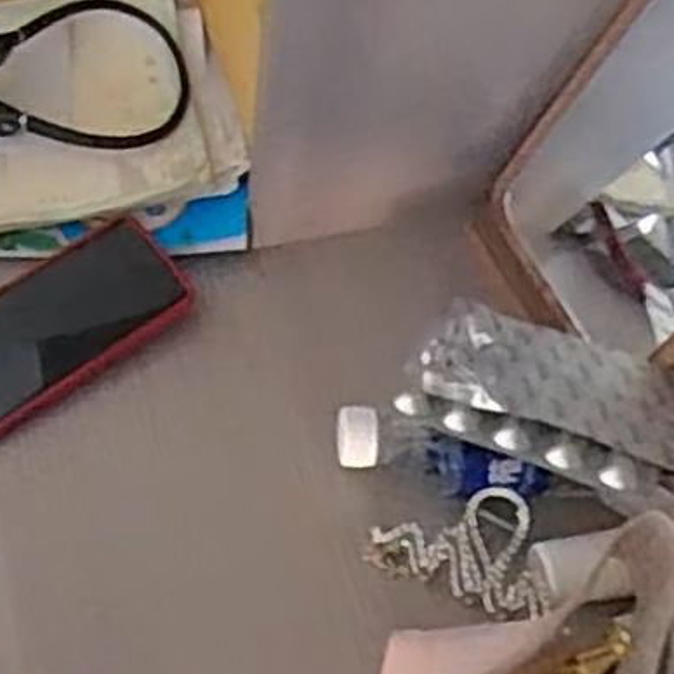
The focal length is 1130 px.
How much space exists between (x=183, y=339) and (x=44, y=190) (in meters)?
0.132

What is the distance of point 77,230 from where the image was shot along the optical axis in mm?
684

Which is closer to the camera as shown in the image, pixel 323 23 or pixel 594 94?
pixel 323 23

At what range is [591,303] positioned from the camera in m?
0.874

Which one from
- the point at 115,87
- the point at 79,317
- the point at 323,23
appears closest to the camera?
the point at 323,23

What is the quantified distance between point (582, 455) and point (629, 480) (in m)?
0.024

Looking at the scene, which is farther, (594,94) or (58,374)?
(594,94)

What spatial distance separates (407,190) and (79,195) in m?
0.201

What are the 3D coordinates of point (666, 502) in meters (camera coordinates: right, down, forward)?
(0.150, 0.077, 0.552)

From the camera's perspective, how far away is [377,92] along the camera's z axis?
644mm

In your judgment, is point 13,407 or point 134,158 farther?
point 134,158

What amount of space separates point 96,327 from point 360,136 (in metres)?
0.190

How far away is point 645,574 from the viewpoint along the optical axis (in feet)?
1.803

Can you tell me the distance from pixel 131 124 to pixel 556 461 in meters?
0.352

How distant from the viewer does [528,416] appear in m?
0.574

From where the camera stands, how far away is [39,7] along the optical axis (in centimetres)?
72.3

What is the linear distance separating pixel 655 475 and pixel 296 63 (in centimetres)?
27.9

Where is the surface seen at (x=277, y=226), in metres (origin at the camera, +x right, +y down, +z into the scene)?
(-0.039, -0.069, 0.705)

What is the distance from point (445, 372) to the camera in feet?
1.956

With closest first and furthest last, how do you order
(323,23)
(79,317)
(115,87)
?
(323,23)
(79,317)
(115,87)

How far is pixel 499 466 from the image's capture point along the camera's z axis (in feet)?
1.964

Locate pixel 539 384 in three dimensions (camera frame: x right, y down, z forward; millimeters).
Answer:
(99, 24, 584)

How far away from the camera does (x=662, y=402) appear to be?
597mm
